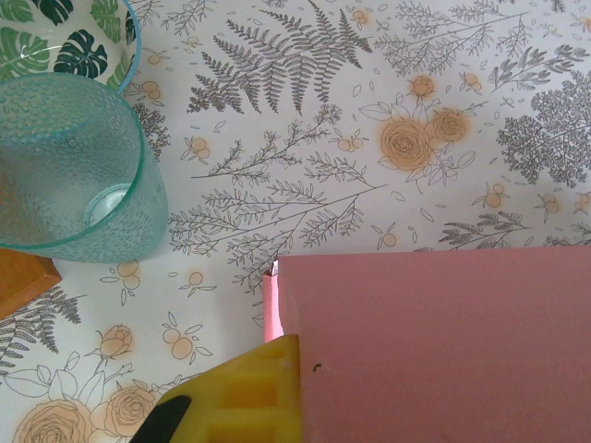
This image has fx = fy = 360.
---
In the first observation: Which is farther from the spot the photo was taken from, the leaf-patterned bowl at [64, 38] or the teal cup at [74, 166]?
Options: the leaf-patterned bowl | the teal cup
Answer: the leaf-patterned bowl
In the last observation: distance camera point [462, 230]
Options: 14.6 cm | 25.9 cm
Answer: 25.9 cm
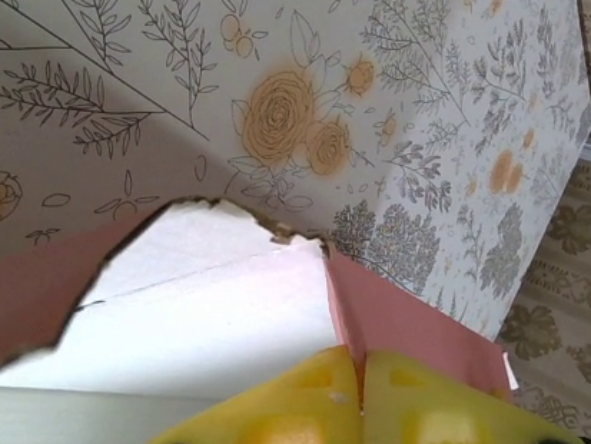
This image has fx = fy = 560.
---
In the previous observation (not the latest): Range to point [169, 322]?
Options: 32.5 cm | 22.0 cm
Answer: 22.0 cm
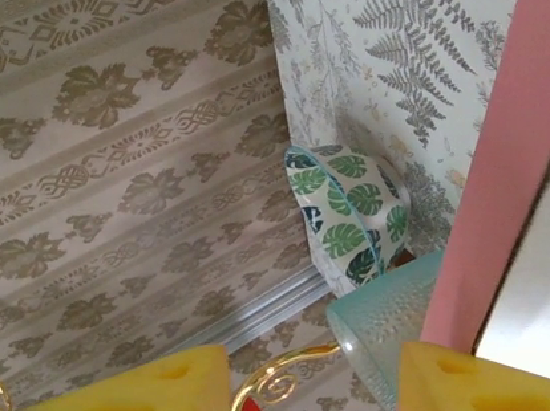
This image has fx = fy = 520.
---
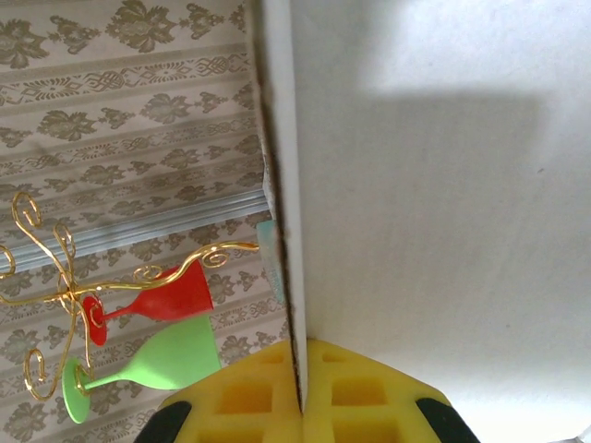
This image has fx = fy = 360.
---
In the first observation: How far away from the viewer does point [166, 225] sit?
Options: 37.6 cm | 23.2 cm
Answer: 23.2 cm
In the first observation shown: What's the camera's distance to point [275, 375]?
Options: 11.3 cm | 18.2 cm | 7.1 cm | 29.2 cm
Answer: 7.1 cm
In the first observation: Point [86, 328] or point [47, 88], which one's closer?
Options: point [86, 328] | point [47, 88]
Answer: point [47, 88]
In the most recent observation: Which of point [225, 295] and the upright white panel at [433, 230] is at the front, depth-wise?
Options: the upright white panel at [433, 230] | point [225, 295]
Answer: the upright white panel at [433, 230]
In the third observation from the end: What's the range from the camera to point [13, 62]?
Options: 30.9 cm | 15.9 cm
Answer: 15.9 cm
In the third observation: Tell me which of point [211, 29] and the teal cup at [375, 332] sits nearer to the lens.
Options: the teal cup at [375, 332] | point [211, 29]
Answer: the teal cup at [375, 332]
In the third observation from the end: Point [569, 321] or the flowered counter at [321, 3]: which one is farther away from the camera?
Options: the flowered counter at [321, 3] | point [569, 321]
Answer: point [569, 321]
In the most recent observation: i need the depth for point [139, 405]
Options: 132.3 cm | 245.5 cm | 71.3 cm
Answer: 71.3 cm
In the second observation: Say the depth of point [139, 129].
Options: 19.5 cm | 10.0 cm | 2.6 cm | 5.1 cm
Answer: 19.5 cm
